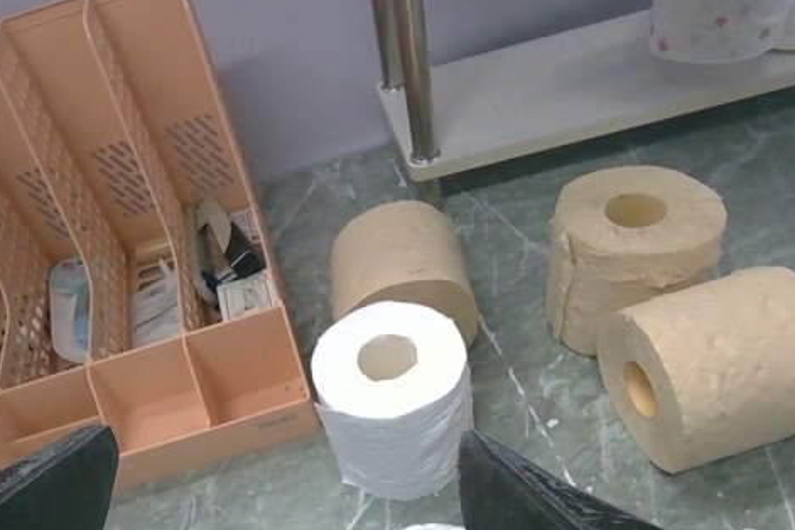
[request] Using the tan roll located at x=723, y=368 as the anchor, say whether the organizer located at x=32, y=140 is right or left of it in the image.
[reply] Left
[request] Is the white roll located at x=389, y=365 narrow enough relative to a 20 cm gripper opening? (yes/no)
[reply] Yes
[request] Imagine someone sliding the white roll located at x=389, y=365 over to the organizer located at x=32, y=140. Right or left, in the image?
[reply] Left
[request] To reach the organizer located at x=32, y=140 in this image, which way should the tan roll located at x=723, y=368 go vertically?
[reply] Up
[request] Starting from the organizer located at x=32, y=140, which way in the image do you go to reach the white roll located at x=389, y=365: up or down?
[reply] Down
